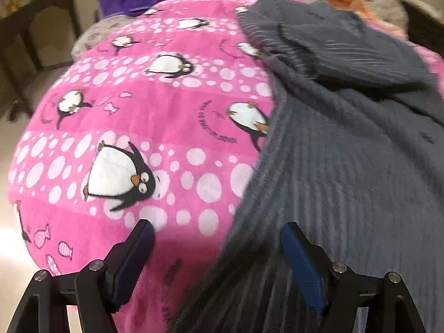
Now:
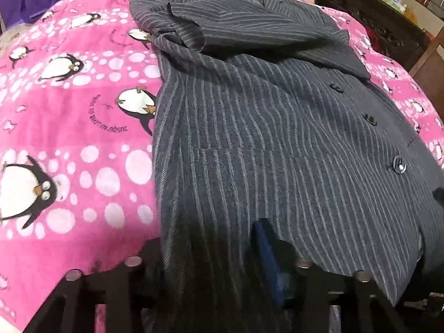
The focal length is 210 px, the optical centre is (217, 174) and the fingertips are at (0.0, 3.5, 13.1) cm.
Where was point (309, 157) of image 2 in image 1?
[400, 204]
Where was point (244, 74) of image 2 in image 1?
[350, 110]
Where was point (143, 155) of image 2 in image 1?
[249, 170]
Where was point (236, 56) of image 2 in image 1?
[343, 90]
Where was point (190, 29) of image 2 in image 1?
[300, 54]
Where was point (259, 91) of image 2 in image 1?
[362, 130]
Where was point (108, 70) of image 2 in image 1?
[220, 79]
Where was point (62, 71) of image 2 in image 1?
[171, 69]
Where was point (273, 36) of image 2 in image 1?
[377, 75]
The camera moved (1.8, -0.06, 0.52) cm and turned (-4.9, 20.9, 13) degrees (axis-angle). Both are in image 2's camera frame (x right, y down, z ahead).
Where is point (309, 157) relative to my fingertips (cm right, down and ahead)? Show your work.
Same point in image 1: (400, 204)
Lens distortion: too large to triangulate
Estimated depth ≈ 15.8 cm
Right of the camera ≈ 7.5 cm
Down from the camera ≈ -1.4 cm
From the fingertips = (right, down, depth) − fingertips = (7.5, -1.4, 15.8) − (0.0, 3.5, 13.1) = (7.5, -4.9, 2.7) cm
Between the fingers? no
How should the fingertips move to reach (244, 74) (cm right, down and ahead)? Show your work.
Same point in image 1: (350, 110)
Lens distortion: too large to triangulate
Estimated depth ≈ 17.4 cm
Right of the camera ≈ 2.4 cm
Down from the camera ≈ -9.1 cm
From the fingertips = (right, down, depth) − fingertips = (2.4, -9.1, 17.4) − (0.0, 3.5, 13.1) = (2.4, -12.6, 4.3) cm
Between the fingers? no
